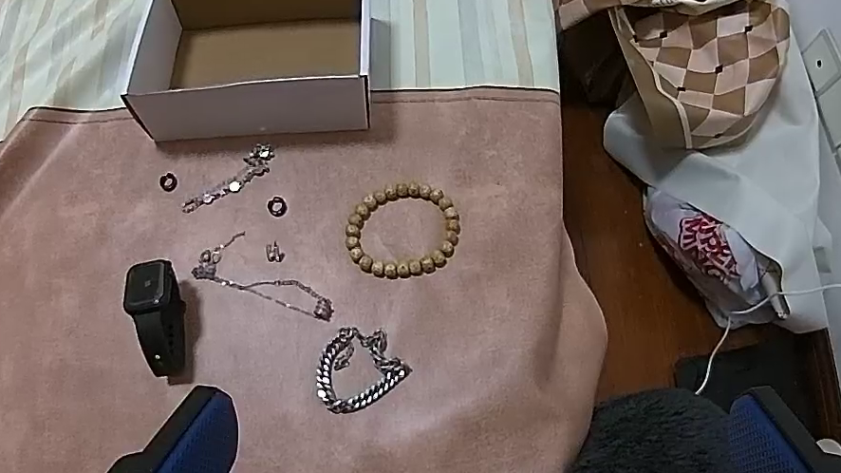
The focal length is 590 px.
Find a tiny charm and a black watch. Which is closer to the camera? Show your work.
Tiny charm: pixel (336, 356), depth ≈ 37.4 cm
Black watch: pixel (152, 296), depth ≈ 32.4 cm
Depths: 32.4 < 37.4
Closer: black watch
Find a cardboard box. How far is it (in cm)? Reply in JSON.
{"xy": [252, 47], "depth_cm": 45.4}
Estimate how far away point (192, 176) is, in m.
0.407
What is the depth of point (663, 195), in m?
0.858
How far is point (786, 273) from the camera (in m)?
0.695
